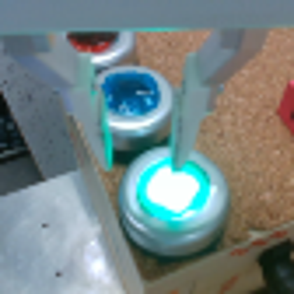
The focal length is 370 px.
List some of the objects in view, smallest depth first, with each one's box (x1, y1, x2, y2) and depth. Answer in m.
1. glowing green button: [136, 158, 210, 220]; 0.215 m
2. blue button: [102, 70, 161, 116]; 0.258 m
3. black plastic part: [259, 242, 294, 294]; 0.284 m
4. red button: [66, 32, 116, 52]; 0.291 m

